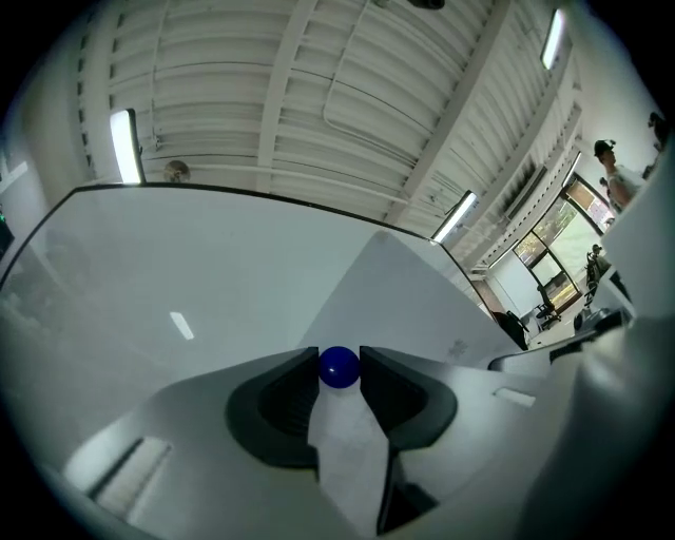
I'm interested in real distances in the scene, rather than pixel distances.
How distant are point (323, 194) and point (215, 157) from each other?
1.037m

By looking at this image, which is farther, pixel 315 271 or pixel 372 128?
pixel 372 128

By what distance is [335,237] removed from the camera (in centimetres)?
28.6

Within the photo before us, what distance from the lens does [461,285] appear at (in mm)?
401

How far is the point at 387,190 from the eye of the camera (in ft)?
5.252

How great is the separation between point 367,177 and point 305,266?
1579 millimetres

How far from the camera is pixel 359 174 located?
1.409 m

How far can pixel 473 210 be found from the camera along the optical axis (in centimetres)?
211.2

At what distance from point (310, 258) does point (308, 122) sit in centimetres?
135.6

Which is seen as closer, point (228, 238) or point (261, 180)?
point (228, 238)

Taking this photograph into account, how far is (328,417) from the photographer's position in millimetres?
112

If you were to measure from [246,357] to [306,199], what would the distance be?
1.628 metres

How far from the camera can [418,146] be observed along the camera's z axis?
48.88 inches

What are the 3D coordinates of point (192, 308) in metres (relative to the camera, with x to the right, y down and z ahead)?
(-0.137, 0.037, 0.119)

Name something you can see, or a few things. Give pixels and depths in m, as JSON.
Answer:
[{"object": "small blue magnet", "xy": [340, 366], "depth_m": 0.090}]

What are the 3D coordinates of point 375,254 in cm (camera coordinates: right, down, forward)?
(7.4, -2.8, 29.0)

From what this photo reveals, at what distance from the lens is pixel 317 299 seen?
19.0 cm

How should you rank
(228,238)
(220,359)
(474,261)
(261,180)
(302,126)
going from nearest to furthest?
(220,359), (228,238), (302,126), (261,180), (474,261)
